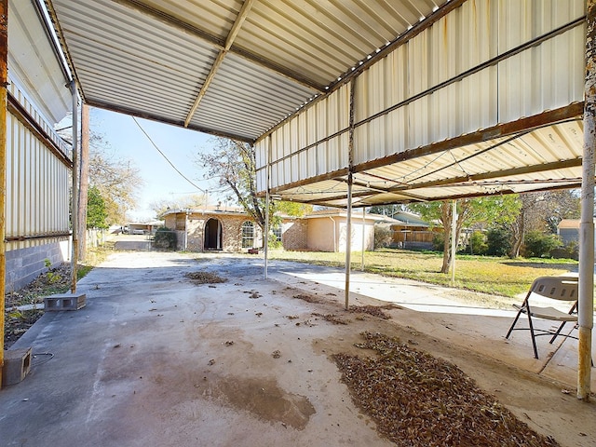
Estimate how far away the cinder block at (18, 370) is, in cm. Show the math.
Edge pixels: (16, 349), (16, 383)
Actual size ≈ 30.9 cm
Size in the image = 383 − 349 = 34 px
Focal length ≈ 260 px
Depth = focal length × actual size / size in the image = 260 × 30.9 / 34 = 236.3 cm
